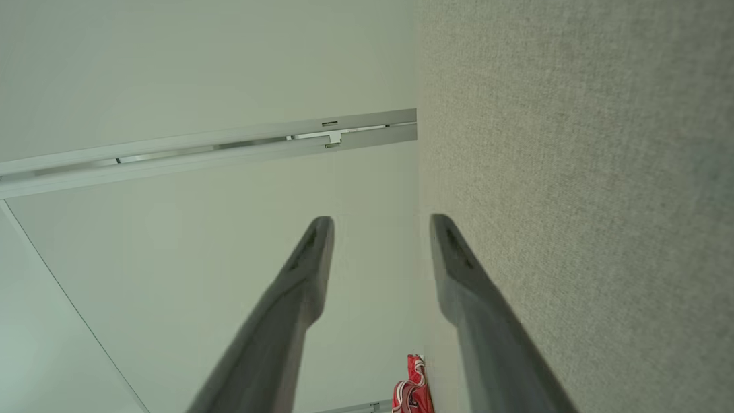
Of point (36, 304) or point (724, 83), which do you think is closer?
point (724, 83)

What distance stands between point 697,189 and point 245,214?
0.692 metres

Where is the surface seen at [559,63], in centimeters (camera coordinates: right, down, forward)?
(7.8, -5.8, 13.0)

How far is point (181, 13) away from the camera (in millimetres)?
530

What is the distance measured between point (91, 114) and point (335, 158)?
1.463 ft

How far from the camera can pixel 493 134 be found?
0.622ft

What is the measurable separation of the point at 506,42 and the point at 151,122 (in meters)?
0.638

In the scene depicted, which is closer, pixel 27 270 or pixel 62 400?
pixel 27 270

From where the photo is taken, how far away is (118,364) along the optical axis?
0.799 metres

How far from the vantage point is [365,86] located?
638 millimetres

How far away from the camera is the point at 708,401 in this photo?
95 mm

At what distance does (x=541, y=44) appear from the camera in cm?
13.8

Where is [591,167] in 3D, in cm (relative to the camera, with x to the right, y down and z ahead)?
(8.6, -1.5, 12.3)

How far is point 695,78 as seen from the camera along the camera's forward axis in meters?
0.084

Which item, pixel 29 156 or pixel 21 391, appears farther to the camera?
pixel 21 391

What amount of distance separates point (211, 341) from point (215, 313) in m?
0.090

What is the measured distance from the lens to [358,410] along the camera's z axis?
40.66 inches
